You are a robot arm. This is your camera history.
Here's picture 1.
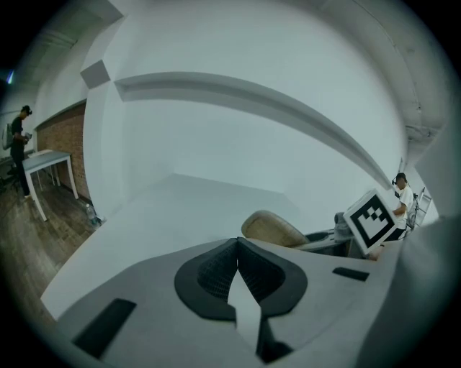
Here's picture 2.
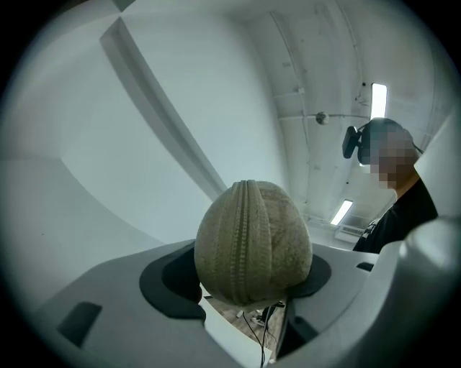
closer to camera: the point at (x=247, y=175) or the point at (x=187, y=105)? the point at (x=187, y=105)
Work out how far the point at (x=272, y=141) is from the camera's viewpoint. ~62.9 in
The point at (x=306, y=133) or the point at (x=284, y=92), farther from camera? the point at (x=306, y=133)
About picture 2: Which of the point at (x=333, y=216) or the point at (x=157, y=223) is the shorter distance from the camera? the point at (x=157, y=223)
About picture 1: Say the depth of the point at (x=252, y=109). ~27.7 in
